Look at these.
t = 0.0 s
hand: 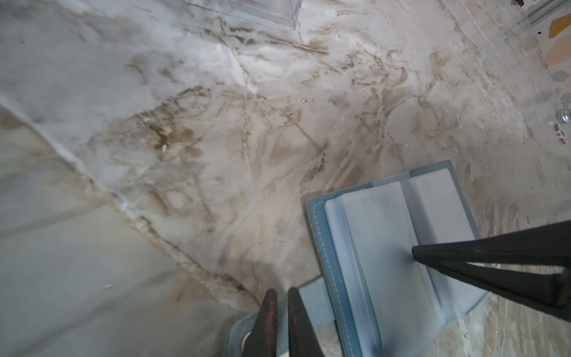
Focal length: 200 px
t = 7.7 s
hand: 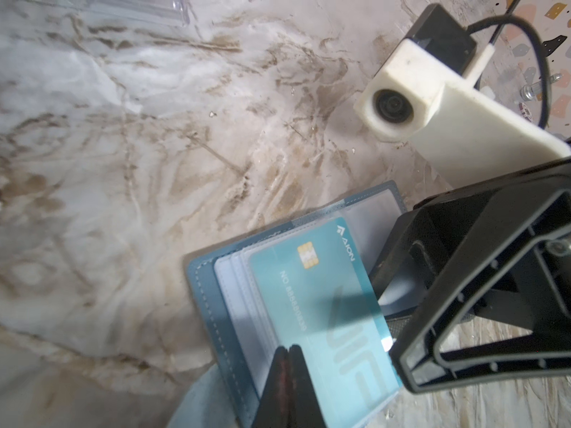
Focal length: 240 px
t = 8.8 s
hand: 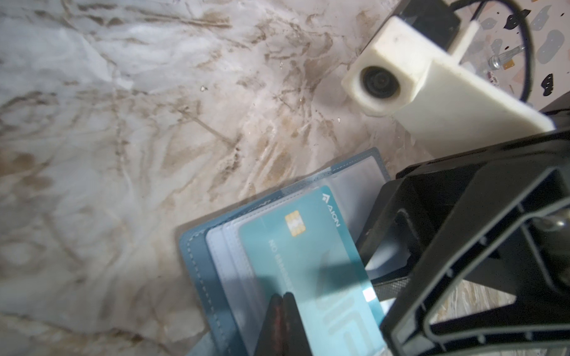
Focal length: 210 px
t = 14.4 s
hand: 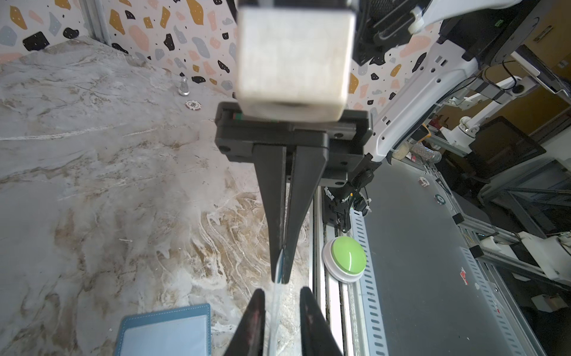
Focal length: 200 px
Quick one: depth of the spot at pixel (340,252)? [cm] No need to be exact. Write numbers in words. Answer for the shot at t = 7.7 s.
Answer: twelve centimetres
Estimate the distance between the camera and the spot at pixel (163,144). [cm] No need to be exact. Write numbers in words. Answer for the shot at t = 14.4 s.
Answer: forty-four centimetres
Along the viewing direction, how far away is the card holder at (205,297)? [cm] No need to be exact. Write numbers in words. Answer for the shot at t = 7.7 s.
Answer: ten centimetres
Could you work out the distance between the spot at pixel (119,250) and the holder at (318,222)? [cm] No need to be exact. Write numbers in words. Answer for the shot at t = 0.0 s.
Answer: nine centimetres
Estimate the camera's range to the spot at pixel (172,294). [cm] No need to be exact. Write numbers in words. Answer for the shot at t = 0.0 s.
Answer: eight centimetres
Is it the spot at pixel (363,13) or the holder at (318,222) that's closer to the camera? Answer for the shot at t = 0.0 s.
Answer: the holder at (318,222)
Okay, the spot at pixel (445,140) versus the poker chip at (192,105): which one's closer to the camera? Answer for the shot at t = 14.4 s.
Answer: the poker chip at (192,105)
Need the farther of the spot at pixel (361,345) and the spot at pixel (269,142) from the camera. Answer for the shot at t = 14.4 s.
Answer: the spot at pixel (361,345)
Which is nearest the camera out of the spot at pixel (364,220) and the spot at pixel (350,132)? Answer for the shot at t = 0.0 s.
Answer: the spot at pixel (364,220)
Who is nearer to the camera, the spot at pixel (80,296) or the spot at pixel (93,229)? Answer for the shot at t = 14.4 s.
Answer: the spot at pixel (80,296)
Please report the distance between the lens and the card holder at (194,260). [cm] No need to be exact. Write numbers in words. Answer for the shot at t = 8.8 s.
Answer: nine centimetres
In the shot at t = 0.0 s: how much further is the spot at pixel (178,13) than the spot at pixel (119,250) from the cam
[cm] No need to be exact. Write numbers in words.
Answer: three centimetres
